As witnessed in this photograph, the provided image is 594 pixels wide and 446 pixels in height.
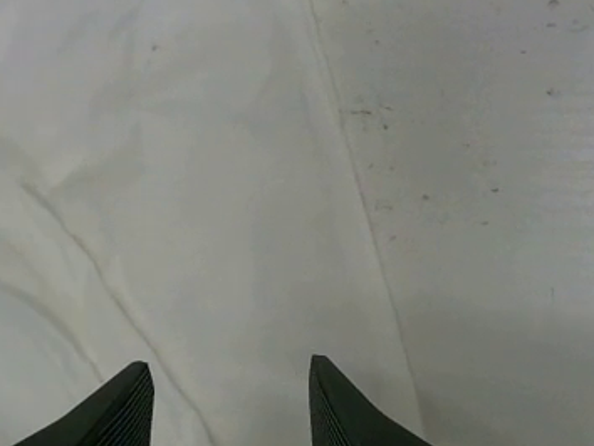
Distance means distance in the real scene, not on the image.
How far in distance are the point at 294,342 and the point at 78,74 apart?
0.460ft

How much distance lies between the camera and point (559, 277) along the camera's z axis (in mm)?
175

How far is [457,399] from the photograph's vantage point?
0.603 ft

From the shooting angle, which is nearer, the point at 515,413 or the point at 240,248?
the point at 515,413

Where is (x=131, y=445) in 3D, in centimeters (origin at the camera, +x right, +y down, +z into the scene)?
(-3.0, 4.0, 11.4)

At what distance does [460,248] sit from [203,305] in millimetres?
89

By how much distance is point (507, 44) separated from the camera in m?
0.186

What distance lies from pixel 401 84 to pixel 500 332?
76mm

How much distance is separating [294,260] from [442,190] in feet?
0.166

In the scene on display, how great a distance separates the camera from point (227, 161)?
0.226 meters

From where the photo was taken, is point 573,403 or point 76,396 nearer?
point 573,403

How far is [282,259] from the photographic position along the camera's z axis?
0.697 feet

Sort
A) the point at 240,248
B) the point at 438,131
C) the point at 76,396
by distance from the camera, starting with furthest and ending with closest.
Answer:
the point at 76,396, the point at 240,248, the point at 438,131

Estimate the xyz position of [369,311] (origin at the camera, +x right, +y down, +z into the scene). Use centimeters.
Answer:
(2.2, 2.7, 19.8)

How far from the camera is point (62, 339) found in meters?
0.256

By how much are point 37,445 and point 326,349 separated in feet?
0.399

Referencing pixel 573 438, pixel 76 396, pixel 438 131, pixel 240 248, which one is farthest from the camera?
pixel 76 396

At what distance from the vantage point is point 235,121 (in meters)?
0.225

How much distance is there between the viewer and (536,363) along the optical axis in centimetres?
17.5

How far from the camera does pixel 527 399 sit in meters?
0.175

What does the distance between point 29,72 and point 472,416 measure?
220 mm

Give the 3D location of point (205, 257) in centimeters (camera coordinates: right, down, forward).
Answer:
(-3.2, 1.2, 22.7)

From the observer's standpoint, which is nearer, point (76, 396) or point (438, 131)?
point (438, 131)
